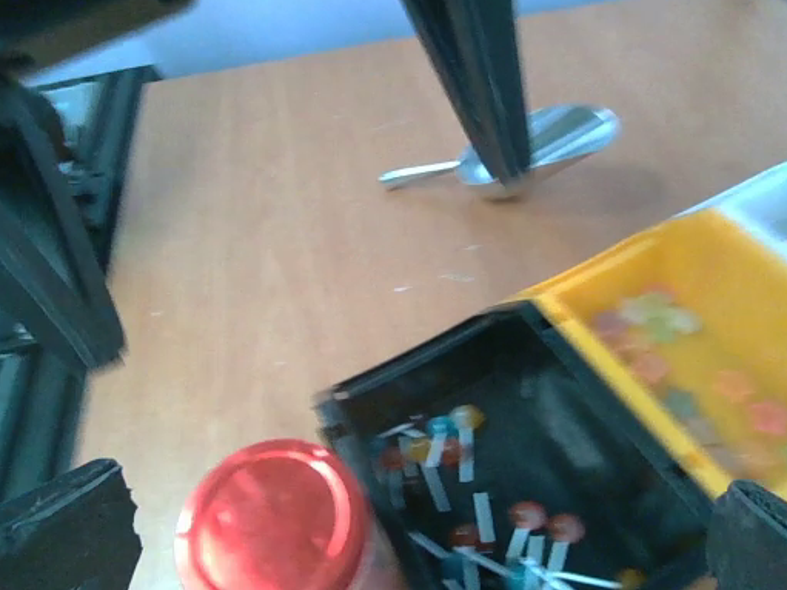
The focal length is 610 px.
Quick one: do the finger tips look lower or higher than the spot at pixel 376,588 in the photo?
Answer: In the photo, the finger tips appear higher than the spot at pixel 376,588.
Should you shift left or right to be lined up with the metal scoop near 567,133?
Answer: I'm going with right.
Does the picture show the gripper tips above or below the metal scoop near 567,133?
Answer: In the picture, the gripper tips are below the metal scoop near 567,133.
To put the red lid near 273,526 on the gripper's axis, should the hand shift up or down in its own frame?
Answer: Move down.
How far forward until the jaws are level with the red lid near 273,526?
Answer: It's 74 millimeters.
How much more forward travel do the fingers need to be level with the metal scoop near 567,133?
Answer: The metal scoop near 567,133: 366 millimeters.
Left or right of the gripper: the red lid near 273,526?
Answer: My answer: left.
